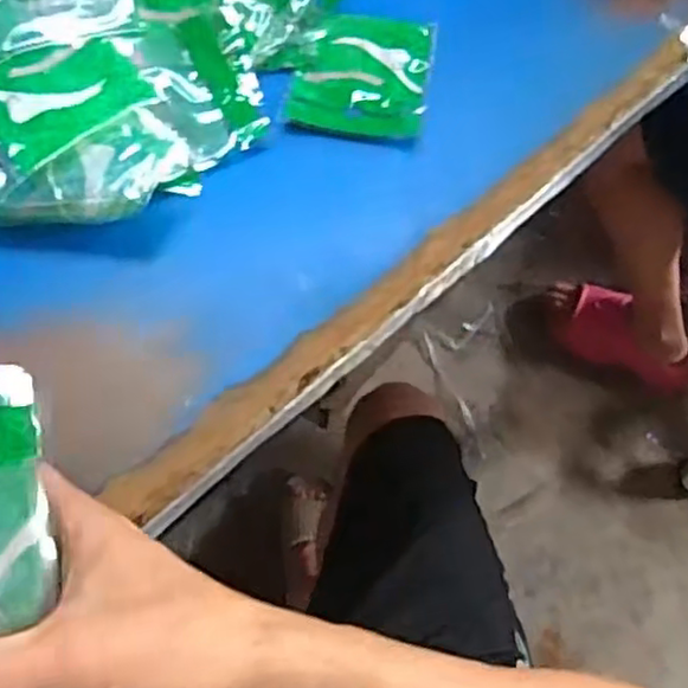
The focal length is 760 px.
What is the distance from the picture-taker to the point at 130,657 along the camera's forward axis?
286 millimetres

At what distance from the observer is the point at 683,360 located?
1230mm

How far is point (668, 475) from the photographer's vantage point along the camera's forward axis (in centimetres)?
118.2

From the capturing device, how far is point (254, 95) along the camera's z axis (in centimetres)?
53.5

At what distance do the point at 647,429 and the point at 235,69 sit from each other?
931mm

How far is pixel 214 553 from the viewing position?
1201 mm

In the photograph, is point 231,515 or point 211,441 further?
point 231,515

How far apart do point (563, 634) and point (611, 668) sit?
0.247 ft

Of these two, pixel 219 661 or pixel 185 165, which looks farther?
pixel 185 165

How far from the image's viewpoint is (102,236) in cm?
50.5

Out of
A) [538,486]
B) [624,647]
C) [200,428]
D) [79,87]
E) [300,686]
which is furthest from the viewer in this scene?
[538,486]

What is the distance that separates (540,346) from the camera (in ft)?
4.207

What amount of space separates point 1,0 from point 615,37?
529 millimetres

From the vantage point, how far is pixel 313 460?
1123mm

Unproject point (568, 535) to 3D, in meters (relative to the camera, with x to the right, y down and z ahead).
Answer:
(0.342, 0.288, 1.187)

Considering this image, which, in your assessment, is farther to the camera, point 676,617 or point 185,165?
point 676,617

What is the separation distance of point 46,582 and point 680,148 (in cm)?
90.6

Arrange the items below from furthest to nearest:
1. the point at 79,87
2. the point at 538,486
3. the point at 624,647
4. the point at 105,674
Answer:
the point at 538,486 > the point at 624,647 > the point at 79,87 > the point at 105,674

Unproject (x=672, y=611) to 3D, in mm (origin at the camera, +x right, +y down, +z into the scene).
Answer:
(463, 374, 1109)

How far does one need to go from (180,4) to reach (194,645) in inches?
16.67

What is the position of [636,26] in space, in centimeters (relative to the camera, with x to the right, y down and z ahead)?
(27.5, -29.8, 68.6)

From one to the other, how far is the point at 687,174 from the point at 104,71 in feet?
2.477

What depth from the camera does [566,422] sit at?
124.4cm
